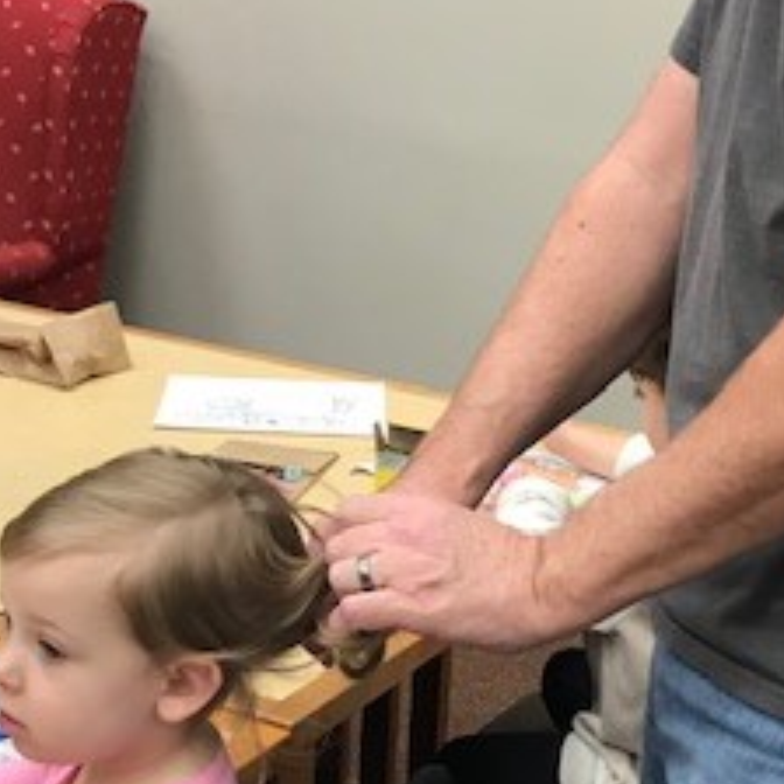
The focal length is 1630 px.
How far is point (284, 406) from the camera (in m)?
2.047
